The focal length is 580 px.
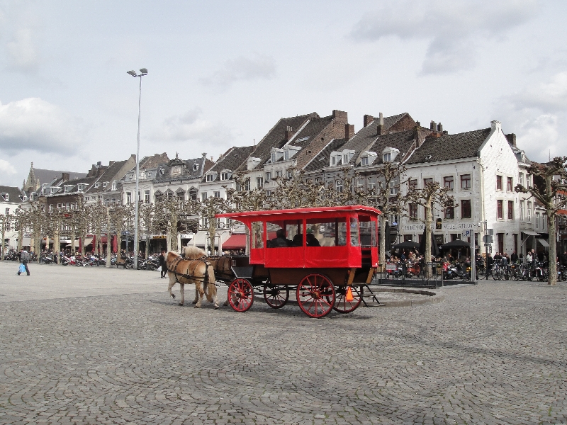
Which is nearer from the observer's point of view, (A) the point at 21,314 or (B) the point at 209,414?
(B) the point at 209,414

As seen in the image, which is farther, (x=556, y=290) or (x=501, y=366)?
(x=556, y=290)

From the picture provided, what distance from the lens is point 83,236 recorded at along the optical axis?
68.2 metres

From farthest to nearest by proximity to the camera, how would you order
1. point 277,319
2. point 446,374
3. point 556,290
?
point 556,290 > point 277,319 > point 446,374

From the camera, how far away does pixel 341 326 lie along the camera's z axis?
495 inches

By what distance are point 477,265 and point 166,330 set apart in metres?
28.5

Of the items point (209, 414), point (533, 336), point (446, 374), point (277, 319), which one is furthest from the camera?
point (277, 319)

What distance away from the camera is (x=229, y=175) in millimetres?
70625

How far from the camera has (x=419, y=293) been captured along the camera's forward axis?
2166cm

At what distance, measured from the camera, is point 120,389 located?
709 centimetres

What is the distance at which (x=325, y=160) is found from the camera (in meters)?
62.3

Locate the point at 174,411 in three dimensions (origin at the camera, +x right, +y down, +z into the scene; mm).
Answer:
(-1159, 2125, 6160)

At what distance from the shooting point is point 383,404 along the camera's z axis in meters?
6.55

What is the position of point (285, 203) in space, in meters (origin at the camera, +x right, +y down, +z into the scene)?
(0.19, -0.69, 44.94)

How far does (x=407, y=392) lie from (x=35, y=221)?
73995 millimetres

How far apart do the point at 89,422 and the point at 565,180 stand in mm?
35307

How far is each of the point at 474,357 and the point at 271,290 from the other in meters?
7.39

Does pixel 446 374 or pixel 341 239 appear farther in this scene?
pixel 341 239

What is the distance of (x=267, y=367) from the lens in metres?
8.37

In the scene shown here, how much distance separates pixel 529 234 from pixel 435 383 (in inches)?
1932

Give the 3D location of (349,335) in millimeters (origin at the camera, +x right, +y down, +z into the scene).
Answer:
(1287, 2415, 11359)

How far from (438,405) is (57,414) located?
412cm

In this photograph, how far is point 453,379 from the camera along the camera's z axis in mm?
7758
